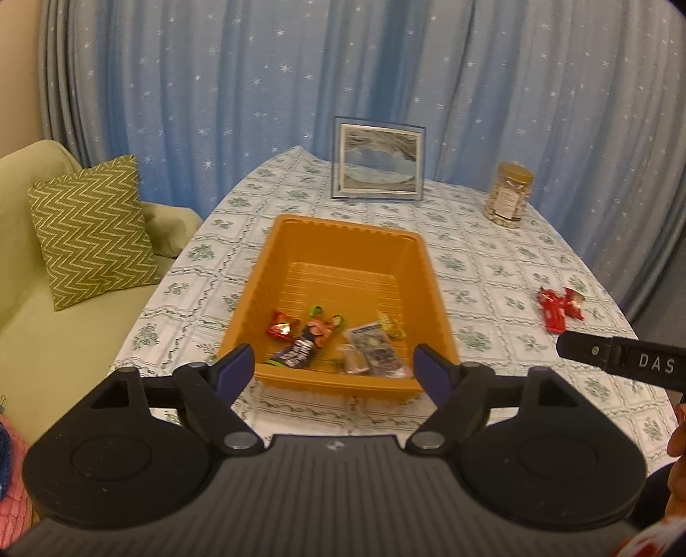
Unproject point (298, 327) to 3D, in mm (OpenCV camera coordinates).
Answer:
(-43, 65, 369)

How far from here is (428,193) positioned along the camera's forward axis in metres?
0.785

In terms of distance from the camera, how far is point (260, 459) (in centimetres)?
5.4

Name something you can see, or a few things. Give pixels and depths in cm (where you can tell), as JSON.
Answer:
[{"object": "patterned worktop", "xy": [493, 265], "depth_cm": 54.1}, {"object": "small red packet", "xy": [279, 330], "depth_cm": 34.0}, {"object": "orange tray", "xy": [351, 233], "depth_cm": 45.8}, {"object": "clear pouch", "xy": [373, 348]}, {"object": "dark bar", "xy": [298, 351], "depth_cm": 31.9}]

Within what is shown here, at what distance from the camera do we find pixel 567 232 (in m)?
0.979

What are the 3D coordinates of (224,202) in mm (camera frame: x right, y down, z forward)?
(-219, -138, 604)

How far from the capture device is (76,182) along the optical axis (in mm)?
688

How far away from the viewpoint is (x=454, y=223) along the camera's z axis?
26.02 inches

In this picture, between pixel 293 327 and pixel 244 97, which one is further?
pixel 244 97

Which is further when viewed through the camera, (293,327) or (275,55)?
(275,55)

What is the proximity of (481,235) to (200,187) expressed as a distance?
0.887 metres

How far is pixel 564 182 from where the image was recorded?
904mm

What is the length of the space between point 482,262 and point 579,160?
0.768 metres

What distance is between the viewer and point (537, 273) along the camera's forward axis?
1.764 feet

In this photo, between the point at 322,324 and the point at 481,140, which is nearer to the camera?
the point at 322,324

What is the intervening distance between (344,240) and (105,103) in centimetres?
109.9

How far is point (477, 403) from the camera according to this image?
73 mm

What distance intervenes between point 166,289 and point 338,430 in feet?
0.971
